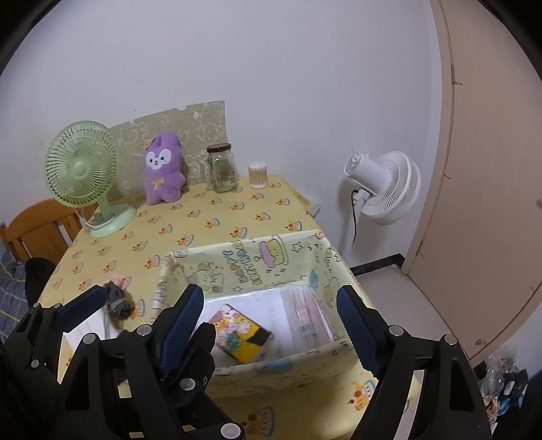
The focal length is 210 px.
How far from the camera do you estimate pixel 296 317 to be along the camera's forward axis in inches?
10.00

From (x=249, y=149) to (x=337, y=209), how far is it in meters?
0.47

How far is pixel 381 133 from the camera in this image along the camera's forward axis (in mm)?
734

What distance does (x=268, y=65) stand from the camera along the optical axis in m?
0.52

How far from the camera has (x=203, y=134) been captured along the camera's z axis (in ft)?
2.01

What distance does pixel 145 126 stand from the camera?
1.767 feet

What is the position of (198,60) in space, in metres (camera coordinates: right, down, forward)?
(-0.225, -0.545, 0.462)

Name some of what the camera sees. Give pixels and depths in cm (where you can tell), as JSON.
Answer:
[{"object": "cotton-swab tub", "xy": [258, 175], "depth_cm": 61.0}, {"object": "colourful cartoon pack", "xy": [242, 337], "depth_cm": 21.1}, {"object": "purple plush bunny", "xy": [163, 169], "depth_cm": 54.8}, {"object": "pink striped soft pack", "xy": [308, 316], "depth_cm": 25.2}, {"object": "green desk fan", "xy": [83, 166]}, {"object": "glass jar", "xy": [222, 169]}]

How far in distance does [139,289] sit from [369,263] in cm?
125.1

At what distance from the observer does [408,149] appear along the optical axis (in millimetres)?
796

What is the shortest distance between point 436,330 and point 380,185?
94.6 centimetres

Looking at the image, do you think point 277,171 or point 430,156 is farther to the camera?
point 430,156

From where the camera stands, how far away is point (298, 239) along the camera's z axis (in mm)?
259

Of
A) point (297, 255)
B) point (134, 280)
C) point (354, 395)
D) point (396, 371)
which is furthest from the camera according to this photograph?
point (134, 280)

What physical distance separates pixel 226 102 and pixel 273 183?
1.041 ft

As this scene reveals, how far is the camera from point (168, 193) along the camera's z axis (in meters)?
0.57

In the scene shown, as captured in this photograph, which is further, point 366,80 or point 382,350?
point 366,80

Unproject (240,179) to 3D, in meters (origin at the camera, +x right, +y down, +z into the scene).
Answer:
(-0.100, -0.185, 0.703)
